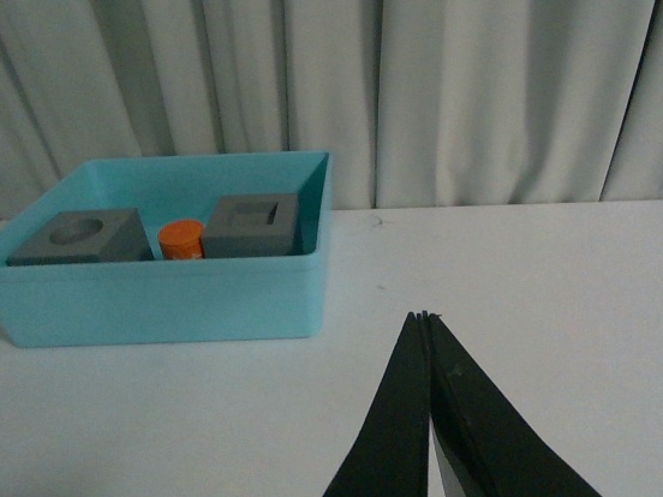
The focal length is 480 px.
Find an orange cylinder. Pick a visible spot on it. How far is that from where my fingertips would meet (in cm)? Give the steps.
Where the fingertips would meet: at (402, 323), depth ≈ 10.0 cm
Orange cylinder: at (180, 234), depth ≈ 48.1 cm
Forward = object depth - fingertip depth = 48.1 - 10.0 = 38.1 cm
Right of the fingertips ≈ -19.3 cm
Down from the fingertips ≈ -0.3 cm
Straight-line distance = sqrt(forward^2 + right^2 + down^2) = sqrt(38.1^2 + (-19.3)^2 + (-0.3)^2) = 42.7 cm
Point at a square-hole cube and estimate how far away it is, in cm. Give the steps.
Pixel: (250, 225)
Opposite edges: (205, 227), (295, 224)
Size in the image = sqrt((295 - 205)^2 + (227 - 224)^2) = 90 px
True size ≈ 9.2 cm
Depth = focal length * true size / size in the image = 480 * 9.2 / 90 = 49.1 cm
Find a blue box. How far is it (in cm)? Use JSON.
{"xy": [263, 297], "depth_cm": 43.2}
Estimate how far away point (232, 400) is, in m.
0.410
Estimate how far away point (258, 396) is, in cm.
41.2
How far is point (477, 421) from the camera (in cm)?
6.8
